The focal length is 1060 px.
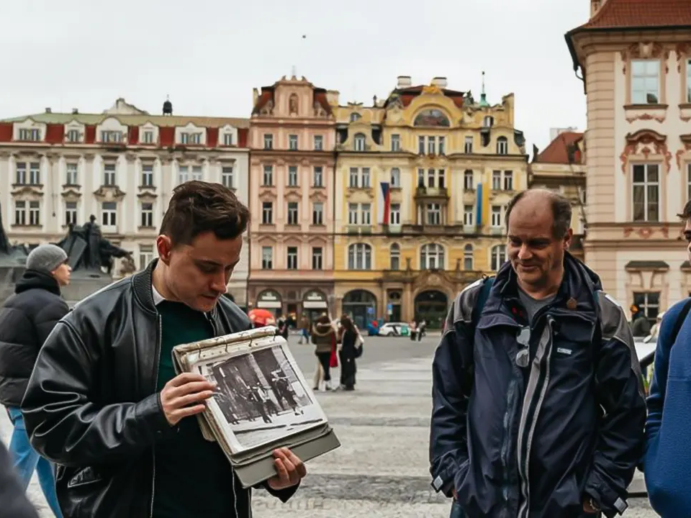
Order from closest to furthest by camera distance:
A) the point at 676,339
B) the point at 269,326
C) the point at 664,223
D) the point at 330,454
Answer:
the point at 269,326
the point at 676,339
the point at 330,454
the point at 664,223

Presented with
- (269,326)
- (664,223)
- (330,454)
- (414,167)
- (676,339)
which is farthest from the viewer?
(414,167)

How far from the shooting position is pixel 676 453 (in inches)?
138

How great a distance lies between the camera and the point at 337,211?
71.1m

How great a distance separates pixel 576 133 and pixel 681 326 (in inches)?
3075

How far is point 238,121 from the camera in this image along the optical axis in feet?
251

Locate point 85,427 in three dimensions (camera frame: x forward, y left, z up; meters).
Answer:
(2.75, 0.67, -0.44)

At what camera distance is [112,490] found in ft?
9.24

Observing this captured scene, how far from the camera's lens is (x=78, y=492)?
288cm

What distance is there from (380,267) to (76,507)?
68.5 m

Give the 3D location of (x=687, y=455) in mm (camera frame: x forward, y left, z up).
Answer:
(3466, -1126, -648)

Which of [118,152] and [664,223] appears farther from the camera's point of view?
[118,152]

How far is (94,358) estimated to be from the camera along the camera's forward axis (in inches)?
114

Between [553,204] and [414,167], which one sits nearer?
[553,204]

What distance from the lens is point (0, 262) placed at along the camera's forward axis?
3027 centimetres

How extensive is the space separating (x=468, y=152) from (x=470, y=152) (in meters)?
0.11

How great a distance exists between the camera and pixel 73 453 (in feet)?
9.05

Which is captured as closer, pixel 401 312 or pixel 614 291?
pixel 614 291

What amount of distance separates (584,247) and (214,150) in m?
42.7

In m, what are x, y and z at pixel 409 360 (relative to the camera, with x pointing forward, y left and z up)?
(31.27, -1.88, -3.01)

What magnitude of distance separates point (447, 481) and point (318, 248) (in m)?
67.7

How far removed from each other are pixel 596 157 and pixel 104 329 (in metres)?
28.9

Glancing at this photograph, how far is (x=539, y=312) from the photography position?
11.8ft
